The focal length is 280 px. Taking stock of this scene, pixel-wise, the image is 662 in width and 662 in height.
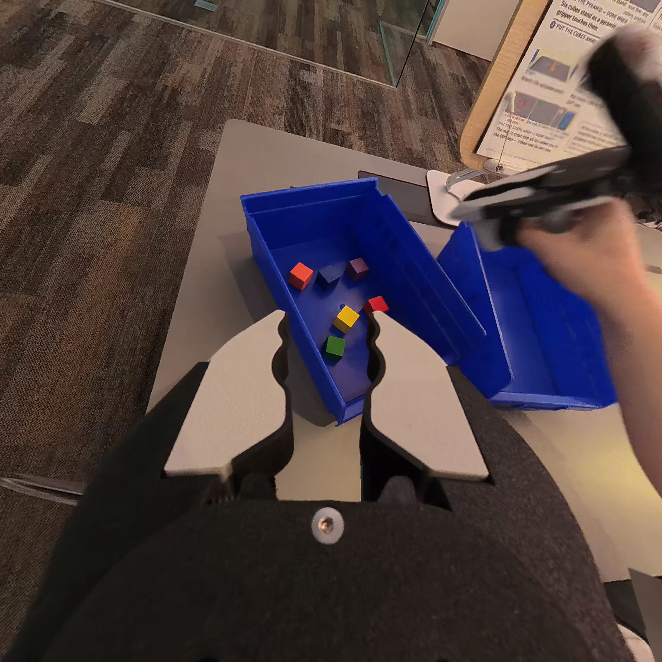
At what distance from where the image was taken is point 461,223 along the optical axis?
17.84 inches

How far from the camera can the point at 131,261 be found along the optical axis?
113.5 centimetres

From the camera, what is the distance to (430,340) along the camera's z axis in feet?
1.376

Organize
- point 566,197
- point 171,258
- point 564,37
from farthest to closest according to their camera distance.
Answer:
point 171,258 > point 564,37 > point 566,197

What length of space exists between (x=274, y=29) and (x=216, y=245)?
304.9 cm

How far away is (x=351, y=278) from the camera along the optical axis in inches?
17.69

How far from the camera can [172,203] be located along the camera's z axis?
130.6 cm

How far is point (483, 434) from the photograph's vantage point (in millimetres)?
71

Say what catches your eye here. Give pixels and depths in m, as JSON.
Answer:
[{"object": "instruction board", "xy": [559, 89], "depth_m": 0.399}, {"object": "blue bin", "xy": [422, 286], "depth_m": 0.405}, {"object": "grey table", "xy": [258, 168], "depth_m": 0.511}]

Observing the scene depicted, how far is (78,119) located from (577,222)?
210.0 cm

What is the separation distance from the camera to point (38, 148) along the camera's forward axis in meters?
1.261

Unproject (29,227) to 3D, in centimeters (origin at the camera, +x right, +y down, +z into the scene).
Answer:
(-118.8, -40.7, 109.5)

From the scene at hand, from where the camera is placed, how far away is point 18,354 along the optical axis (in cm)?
90.8

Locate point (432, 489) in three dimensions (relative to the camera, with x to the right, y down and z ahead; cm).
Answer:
(2.3, 3.6, 6.3)

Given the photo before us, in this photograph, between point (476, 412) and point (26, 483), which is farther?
point (26, 483)

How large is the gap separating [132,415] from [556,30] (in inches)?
50.37

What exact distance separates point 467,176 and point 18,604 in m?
1.450

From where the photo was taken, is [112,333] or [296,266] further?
[112,333]
